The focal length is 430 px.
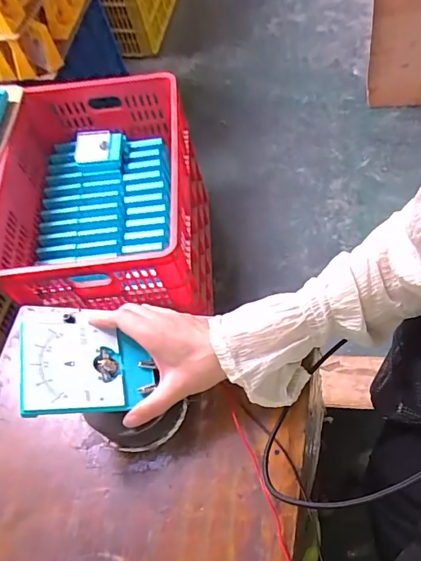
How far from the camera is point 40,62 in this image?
1368 mm

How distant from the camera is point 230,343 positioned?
406 millimetres

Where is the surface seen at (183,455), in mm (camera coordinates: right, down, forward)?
(-28, 180, 418)

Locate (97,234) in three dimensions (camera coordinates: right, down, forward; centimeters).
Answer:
(-25.8, -8.0, 122.3)

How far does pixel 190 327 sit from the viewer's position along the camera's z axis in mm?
432

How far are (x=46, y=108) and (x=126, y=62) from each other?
0.691 meters

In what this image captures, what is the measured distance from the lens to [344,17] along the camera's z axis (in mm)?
1918

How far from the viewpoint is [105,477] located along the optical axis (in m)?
0.427

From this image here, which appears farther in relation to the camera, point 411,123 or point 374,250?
point 411,123

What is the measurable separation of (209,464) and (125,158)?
1.057 meters

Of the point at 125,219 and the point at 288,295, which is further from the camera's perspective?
the point at 125,219

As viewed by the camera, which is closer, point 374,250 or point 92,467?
point 374,250

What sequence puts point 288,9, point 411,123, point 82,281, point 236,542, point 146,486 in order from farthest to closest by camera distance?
point 288,9, point 411,123, point 82,281, point 146,486, point 236,542

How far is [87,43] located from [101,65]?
10.8cm

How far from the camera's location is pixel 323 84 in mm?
1736

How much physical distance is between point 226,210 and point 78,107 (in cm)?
44.0

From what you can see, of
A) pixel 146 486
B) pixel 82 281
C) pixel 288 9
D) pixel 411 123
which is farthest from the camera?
pixel 288 9

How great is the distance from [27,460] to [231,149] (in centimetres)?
131.7

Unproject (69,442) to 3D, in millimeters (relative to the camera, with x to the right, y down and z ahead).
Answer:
(-146, 177, 462)

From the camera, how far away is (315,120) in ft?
5.368

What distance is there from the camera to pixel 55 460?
0.452 metres

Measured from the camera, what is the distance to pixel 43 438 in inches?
18.51

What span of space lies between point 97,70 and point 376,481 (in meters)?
1.560
